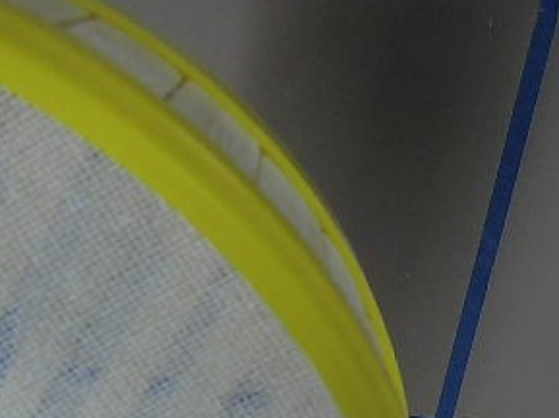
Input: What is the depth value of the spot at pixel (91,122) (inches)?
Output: 4.3 in
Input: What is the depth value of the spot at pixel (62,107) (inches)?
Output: 4.3 in
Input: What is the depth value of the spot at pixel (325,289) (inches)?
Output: 4.8 in
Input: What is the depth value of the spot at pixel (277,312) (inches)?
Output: 4.7 in
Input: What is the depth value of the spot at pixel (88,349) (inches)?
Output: 6.1 in
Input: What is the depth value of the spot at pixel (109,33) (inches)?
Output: 5.0 in
